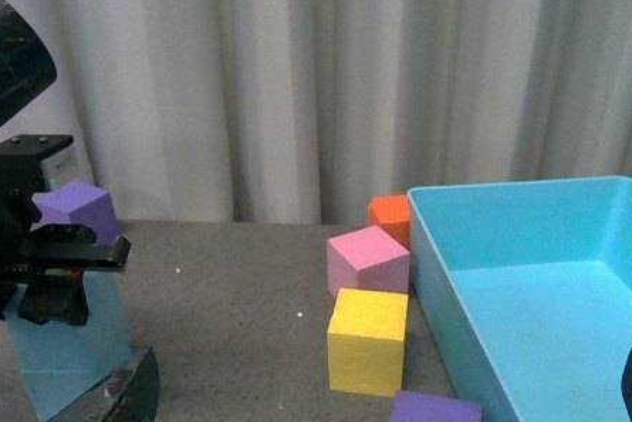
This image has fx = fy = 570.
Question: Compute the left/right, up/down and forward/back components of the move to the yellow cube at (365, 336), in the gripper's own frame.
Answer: 1.6 centimetres to the right / 21.3 centimetres down / 26.0 centimetres forward

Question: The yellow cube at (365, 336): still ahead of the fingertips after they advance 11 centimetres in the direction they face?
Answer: yes

